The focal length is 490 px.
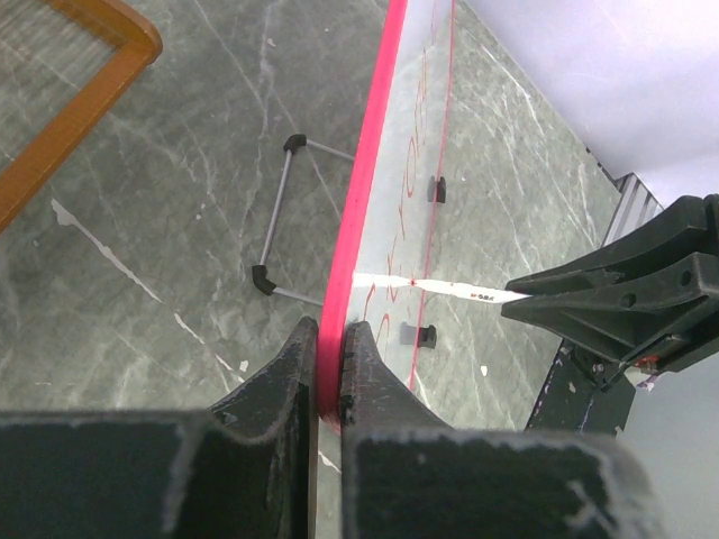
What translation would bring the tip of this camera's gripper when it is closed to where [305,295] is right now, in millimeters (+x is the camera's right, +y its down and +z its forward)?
(-38, 3, 251)

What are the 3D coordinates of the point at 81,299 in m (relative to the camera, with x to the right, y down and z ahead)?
(-0.185, 0.020, 0.318)

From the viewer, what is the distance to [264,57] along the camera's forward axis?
18.03 inches

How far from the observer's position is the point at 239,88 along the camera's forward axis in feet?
1.418

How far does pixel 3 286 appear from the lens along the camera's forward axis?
0.299 m

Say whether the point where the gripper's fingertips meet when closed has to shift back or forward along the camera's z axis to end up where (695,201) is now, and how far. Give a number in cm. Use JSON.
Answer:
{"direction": "forward", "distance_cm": 10.1}

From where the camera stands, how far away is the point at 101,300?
0.324 meters

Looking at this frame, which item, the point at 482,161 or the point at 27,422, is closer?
the point at 27,422

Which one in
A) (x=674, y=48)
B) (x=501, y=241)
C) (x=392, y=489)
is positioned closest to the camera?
(x=392, y=489)

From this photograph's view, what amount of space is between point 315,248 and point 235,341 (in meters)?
0.108

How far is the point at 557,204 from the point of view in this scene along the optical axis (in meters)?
0.641

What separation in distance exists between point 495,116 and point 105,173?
47.6 cm

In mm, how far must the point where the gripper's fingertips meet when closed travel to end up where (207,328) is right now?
233

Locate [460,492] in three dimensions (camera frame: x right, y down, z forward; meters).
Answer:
(0.007, 0.014, 0.031)

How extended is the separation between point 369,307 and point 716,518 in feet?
2.300

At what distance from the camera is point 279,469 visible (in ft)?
0.165

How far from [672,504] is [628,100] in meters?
0.543

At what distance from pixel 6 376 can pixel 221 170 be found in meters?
0.209

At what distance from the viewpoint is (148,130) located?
0.377 meters

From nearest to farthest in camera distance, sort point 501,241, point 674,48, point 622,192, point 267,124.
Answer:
point 267,124
point 501,241
point 674,48
point 622,192

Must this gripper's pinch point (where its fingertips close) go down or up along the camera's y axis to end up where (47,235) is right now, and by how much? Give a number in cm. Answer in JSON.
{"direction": "up", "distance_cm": 4.1}

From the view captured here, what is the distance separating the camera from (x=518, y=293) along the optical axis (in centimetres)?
31.5

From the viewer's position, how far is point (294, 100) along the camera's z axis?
1.508ft

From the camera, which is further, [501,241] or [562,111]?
[562,111]

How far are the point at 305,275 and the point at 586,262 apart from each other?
217mm

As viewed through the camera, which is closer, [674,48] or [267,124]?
[267,124]

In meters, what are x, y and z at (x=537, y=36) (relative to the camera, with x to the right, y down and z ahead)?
(0.263, -0.344, 0.715)
